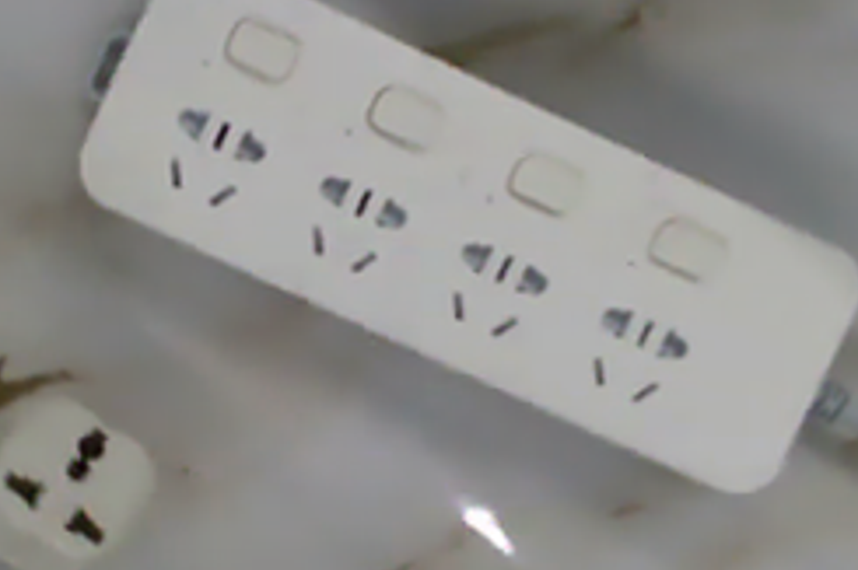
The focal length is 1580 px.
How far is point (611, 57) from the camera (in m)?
0.454
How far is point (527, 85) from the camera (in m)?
0.454
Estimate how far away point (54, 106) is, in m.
0.450
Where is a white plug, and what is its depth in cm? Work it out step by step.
Location: (75, 473)
Edge pixels: (11, 567), (106, 424)
Size in the image = sqrt((106 - 11)^2 + (567 - 424)^2) = 172 px
True size ≈ 5.1 cm
Distance from the camera = focal length * true size / size in the image = 1580 * 5.1 / 172 = 46.8 cm
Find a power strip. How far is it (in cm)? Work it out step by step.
Location: (302, 145)
Edge pixels: (119, 60), (815, 390)
Size in the image = sqrt((815 - 119)^2 + (390 - 60)^2) = 770 px
True size ≈ 20.9 cm
Distance from the camera = focal length * true size / size in the image = 1580 * 20.9 / 770 = 42.9 cm
